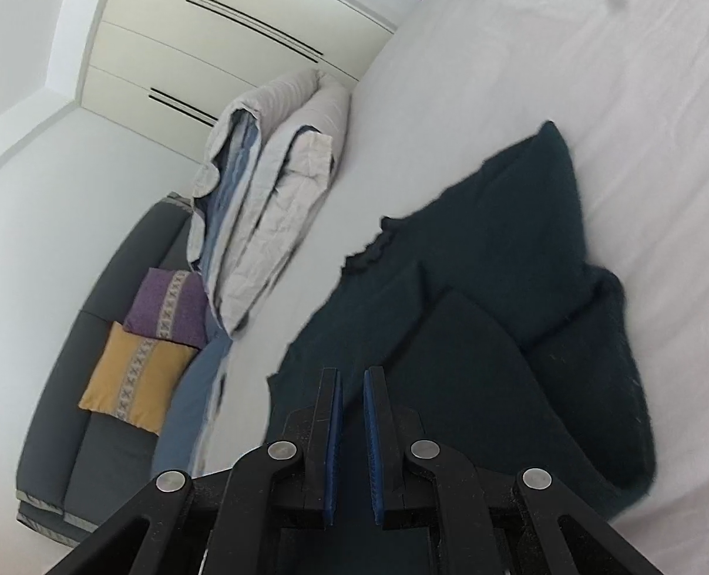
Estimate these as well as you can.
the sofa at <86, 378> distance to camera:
138.1 centimeters
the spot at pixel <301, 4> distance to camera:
171.9 centimeters
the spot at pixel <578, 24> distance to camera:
25.6 centimeters
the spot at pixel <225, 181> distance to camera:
97.6 centimeters
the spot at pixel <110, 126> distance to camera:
224.0 centimeters
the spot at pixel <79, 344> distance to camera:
144.3 centimeters
